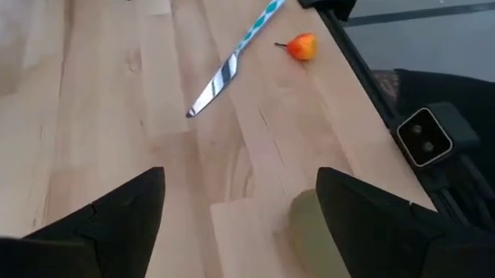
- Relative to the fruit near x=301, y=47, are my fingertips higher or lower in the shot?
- lower
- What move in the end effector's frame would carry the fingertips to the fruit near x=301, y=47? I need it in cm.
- right by 8.6 cm; up by 3.2 cm; forward by 25.1 cm
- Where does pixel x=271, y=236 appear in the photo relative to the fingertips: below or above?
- below
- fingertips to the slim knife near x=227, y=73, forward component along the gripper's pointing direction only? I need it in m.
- ~0.242 m
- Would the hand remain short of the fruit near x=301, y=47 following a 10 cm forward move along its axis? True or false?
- true
